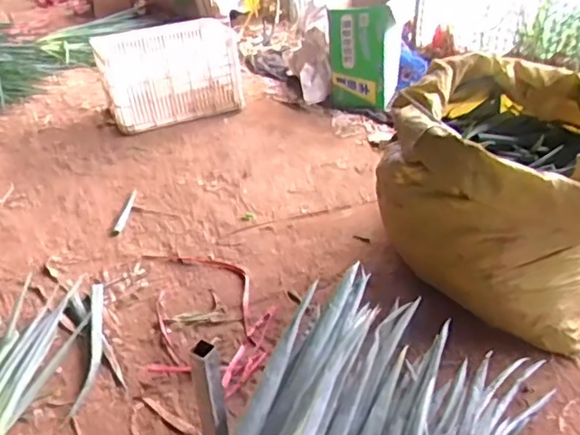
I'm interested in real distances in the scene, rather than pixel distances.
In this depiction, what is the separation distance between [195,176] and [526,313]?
1.23 meters

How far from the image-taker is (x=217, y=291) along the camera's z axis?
1.52 metres

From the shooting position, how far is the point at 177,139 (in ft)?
7.64

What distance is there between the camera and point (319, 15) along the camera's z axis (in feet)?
8.46

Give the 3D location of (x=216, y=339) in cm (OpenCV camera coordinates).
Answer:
(-17.2, 28.5, 137.4)

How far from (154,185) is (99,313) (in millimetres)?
649

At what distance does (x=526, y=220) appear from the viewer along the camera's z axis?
3.553 feet

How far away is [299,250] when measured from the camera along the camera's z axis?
5.381ft

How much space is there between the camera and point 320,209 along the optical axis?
1818 millimetres

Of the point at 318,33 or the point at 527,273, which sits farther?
the point at 318,33

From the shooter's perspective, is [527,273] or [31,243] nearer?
[527,273]

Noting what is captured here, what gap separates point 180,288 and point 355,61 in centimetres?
136.5

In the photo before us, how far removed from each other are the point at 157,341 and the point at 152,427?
0.768 feet

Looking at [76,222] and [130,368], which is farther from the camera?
[76,222]

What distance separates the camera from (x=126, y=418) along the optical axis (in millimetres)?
1197

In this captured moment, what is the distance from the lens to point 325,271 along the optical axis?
1.55 m

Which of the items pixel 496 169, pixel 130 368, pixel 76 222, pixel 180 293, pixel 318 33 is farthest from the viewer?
pixel 318 33

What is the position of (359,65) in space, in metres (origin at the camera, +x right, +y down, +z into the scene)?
(0.297, -0.645, 2.462)

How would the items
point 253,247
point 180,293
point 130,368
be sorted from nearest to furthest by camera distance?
point 130,368, point 180,293, point 253,247

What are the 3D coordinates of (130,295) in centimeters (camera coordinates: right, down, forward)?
(-41.1, 20.1, 153.0)

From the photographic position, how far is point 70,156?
87.57 inches

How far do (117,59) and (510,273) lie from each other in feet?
5.63

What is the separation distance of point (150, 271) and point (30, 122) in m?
1.22
